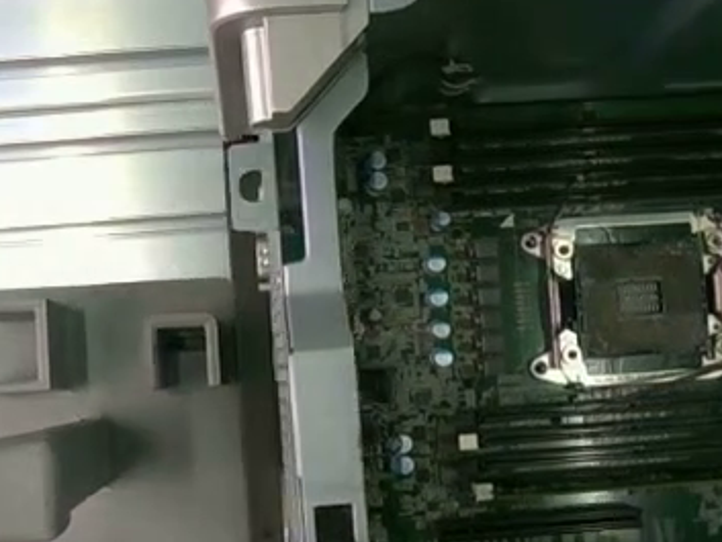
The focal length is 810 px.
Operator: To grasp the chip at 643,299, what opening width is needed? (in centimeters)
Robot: About 5.8 centimetres
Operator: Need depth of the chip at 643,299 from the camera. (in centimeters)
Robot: About 36.0 centimetres
